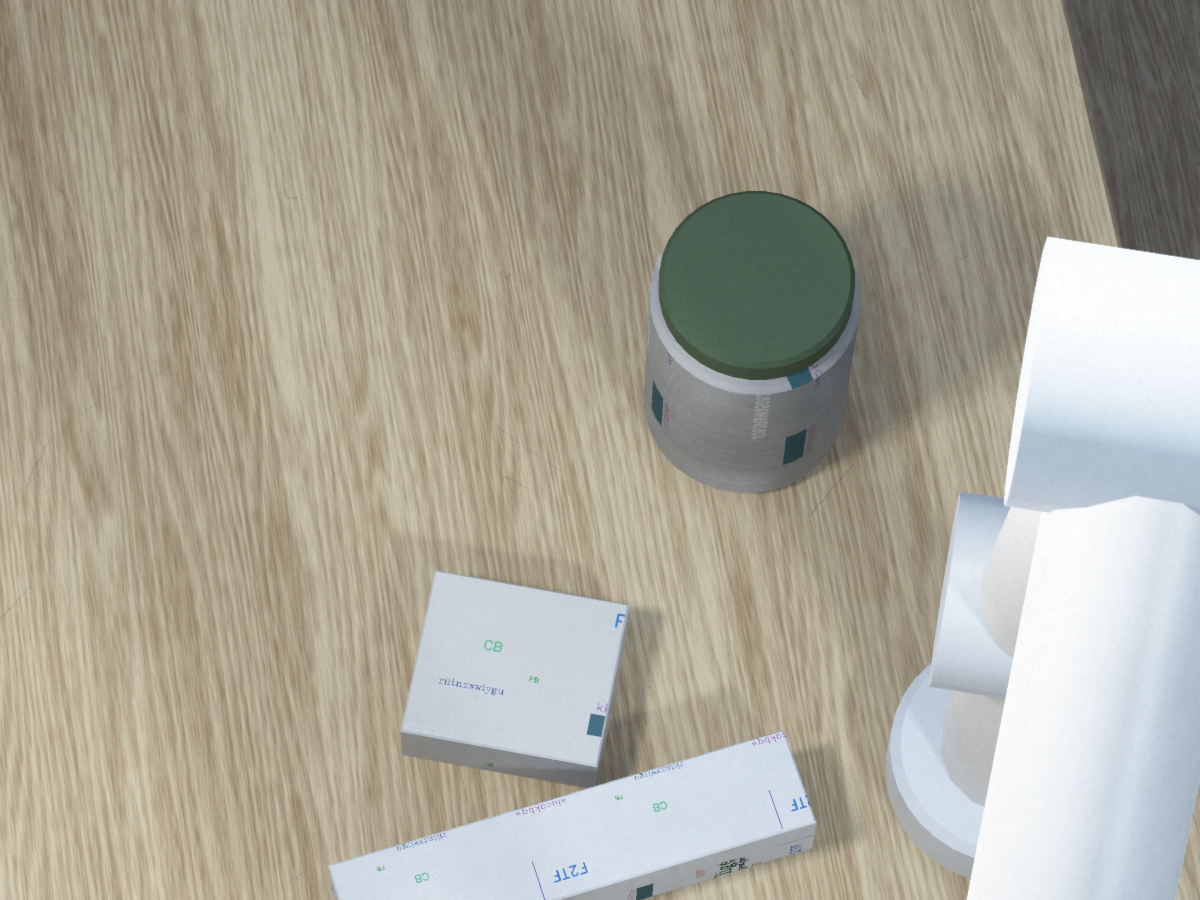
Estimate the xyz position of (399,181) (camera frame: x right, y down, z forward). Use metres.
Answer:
(-0.087, -0.116, 2.034)

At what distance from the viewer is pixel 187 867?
75.25 inches

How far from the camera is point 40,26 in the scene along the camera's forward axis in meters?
2.060

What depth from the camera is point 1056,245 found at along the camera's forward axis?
126.6 centimetres

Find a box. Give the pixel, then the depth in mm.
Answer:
[514,679], 1913 mm

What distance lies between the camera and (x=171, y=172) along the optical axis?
2.034 meters

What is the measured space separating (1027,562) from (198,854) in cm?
51.7

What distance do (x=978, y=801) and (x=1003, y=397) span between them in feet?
0.652

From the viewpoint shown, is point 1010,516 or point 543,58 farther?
point 543,58

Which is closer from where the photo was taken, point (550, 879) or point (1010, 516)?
point (1010, 516)

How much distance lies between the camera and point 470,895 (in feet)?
6.143

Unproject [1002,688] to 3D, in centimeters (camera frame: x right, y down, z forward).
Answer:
(14.9, 8.8, 173.7)

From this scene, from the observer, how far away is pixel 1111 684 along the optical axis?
126.6cm

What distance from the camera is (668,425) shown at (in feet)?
6.387

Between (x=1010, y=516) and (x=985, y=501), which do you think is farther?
(x=985, y=501)

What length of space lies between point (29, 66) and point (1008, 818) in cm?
88.7

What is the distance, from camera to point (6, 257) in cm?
201.7

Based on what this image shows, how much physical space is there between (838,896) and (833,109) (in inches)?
14.13
